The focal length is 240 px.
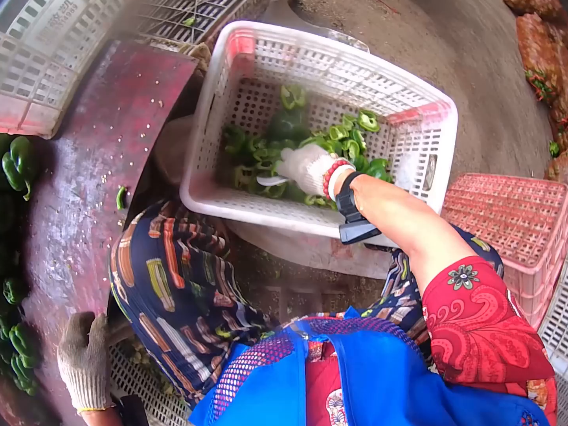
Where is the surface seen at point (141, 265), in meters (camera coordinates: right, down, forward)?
(-0.152, 0.053, 0.220)

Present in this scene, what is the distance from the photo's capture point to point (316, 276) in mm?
734

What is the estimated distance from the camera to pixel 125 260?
0.22 m

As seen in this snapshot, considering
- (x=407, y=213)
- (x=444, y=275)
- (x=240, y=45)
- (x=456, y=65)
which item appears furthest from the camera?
(x=456, y=65)

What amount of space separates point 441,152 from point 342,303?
0.57 meters

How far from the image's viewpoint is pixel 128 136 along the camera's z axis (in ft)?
0.96

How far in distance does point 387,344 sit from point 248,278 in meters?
0.56

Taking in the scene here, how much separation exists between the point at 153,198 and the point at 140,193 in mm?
58

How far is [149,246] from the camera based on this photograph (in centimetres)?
23.4

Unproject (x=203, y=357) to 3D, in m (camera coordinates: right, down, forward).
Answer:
(-0.106, 0.184, 0.260)

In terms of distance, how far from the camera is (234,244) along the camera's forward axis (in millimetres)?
695

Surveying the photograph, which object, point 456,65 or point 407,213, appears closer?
point 407,213

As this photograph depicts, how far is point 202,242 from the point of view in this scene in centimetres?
33.4

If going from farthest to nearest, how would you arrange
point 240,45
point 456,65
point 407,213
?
point 456,65
point 240,45
point 407,213

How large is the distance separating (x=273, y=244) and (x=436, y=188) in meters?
0.46

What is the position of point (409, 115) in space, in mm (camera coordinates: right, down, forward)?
(340, -274, 561)

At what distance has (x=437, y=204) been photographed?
0.45 meters

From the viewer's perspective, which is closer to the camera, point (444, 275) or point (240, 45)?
point (444, 275)

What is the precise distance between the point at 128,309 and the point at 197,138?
0.28 meters

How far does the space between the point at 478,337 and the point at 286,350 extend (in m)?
0.19

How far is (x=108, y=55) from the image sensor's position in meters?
0.27

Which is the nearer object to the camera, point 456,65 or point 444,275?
point 444,275

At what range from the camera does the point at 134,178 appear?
0.994 feet
